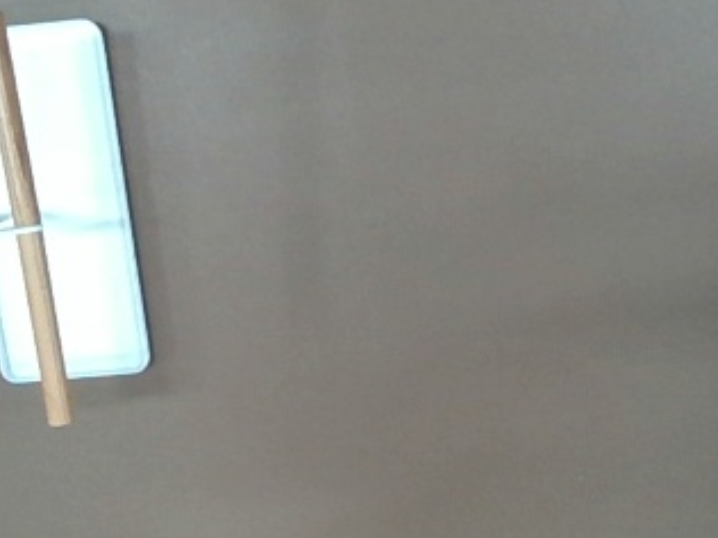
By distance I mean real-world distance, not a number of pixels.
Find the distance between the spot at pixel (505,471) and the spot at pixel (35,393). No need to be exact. 35 centimetres
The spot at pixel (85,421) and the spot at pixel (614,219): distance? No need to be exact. 40 centimetres
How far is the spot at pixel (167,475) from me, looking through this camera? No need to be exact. 65 centimetres
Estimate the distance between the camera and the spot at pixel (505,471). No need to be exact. 64 centimetres
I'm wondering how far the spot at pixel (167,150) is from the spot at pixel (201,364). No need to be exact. 15 centimetres
